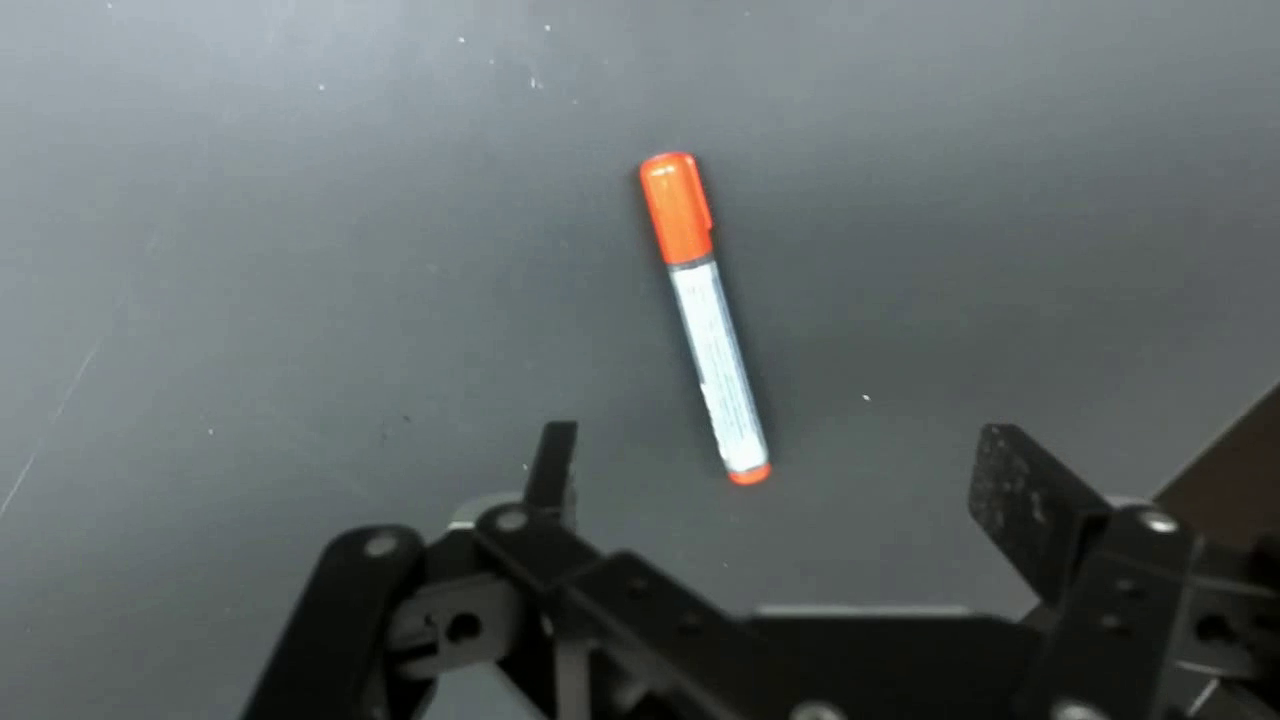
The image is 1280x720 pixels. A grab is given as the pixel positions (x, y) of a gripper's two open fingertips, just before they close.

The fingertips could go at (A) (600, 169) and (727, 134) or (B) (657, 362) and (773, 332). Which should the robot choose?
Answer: B

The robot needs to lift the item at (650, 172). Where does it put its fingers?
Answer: [[659, 338], [759, 312]]

